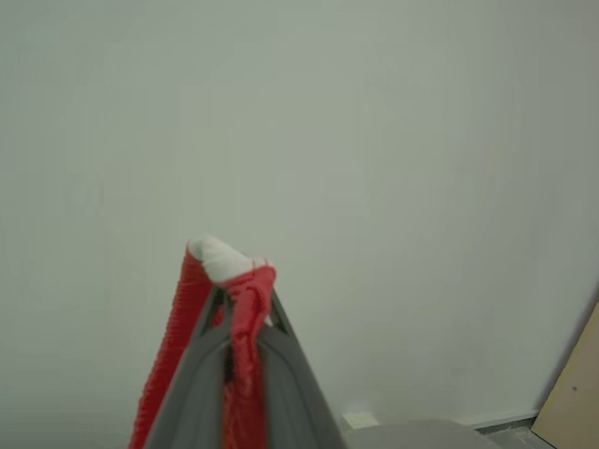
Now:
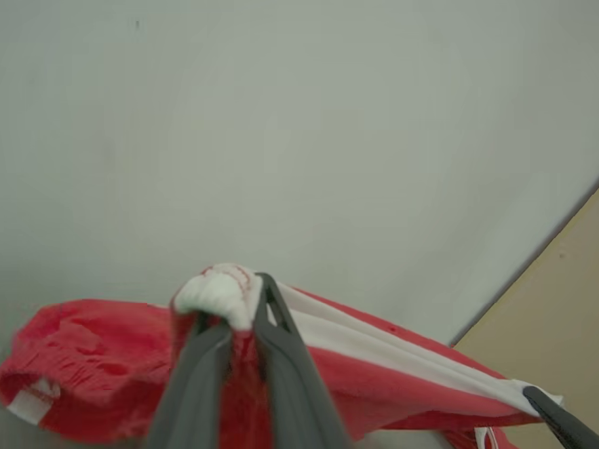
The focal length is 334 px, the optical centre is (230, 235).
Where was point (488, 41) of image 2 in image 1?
[411, 52]
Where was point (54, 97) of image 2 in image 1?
[36, 252]
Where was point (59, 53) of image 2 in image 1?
[29, 219]
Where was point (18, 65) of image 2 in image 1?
[0, 239]
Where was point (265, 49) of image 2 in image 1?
[199, 148]
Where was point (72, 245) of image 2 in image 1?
[90, 365]
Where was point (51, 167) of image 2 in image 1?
[52, 307]
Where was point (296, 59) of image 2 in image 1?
[230, 144]
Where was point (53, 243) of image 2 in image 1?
[74, 368]
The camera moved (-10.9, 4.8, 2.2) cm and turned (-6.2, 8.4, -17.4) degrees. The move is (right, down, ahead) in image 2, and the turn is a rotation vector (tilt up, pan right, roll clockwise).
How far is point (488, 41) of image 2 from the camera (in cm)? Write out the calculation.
Match in image 1: (411, 52)
Lens distortion: too large to triangulate
Depth by eye ≈ 47.9 cm
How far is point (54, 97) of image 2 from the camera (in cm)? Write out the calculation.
Match in image 1: (36, 252)
Lens distortion: small
Corrected for the turn = (36, 252) rotated by (6.2, -8.4, 17.4) degrees = (-28, 142)
Disparity in x = -28 - 54 = -82 px
Pixels from centre = -28 - 230 = -258 px
Depth = (focal length * move right - pixels from centre * move ahead) / disparity = (334 * (-10.9) - (-258) * 2.2) / (-82) = (-3640.6 - (-567.6)) / (-82) = -3073 / (-82) = 37.5 cm
